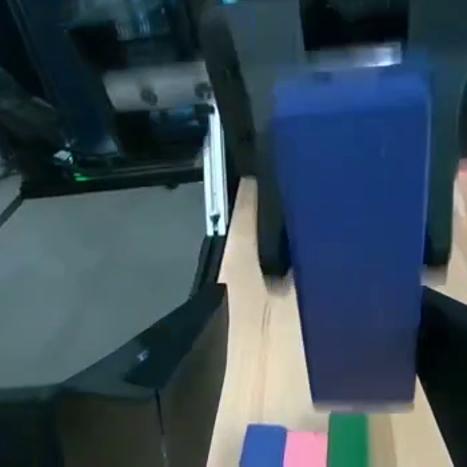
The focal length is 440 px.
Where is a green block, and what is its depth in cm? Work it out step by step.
Location: (347, 438)
Opposite edges: (328, 440), (368, 440)
Size in the image = 368 - 328 = 40 px
Actual size ≈ 2.3 cm
Depth = focal length · actual size / size in the image = 440 · 2.3 / 40 = 25.3 cm
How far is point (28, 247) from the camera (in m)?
1.954
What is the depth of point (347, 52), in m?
0.135
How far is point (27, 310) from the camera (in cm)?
161.9
